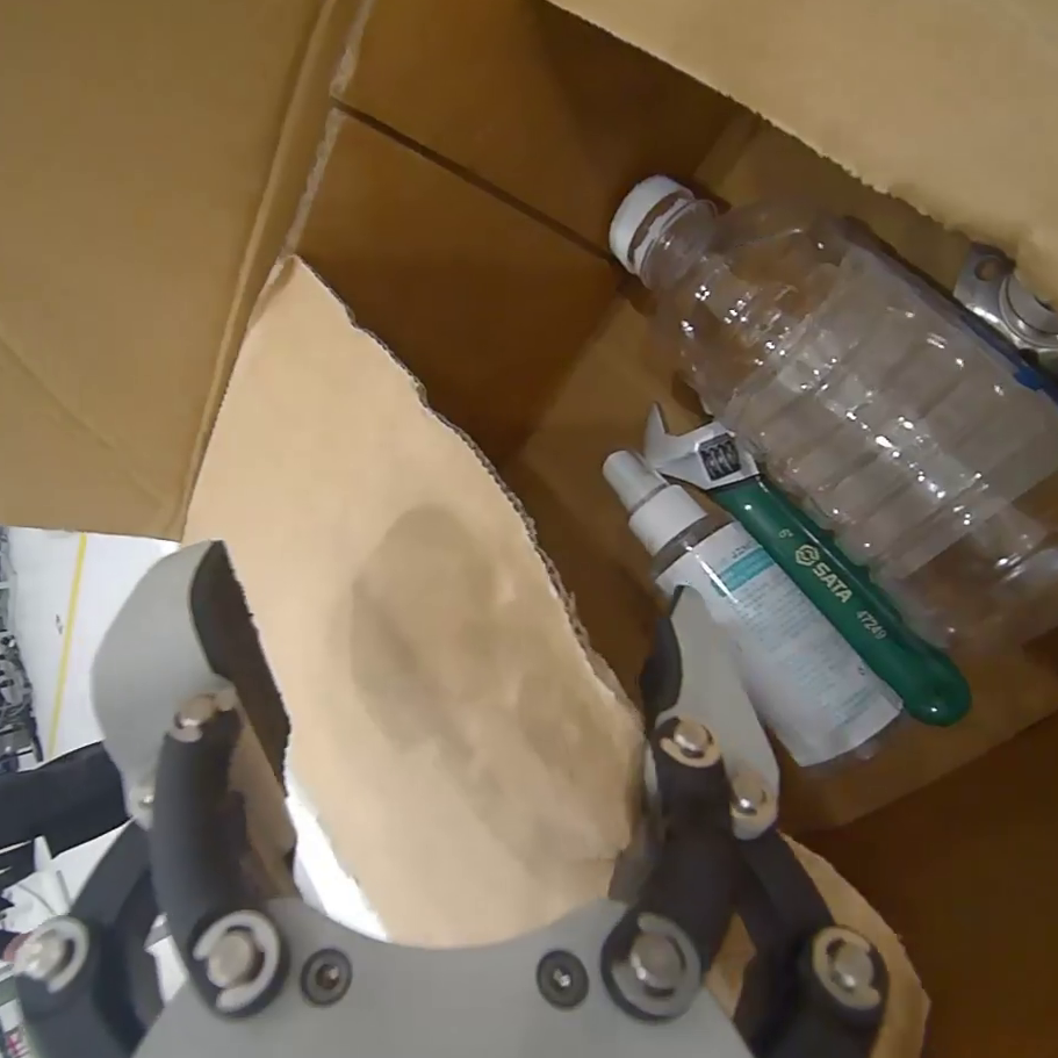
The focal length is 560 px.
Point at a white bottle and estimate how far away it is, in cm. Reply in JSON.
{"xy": [807, 681], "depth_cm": 17.8}
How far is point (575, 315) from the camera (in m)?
0.22
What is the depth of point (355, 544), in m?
0.13
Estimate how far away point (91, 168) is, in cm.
11.7
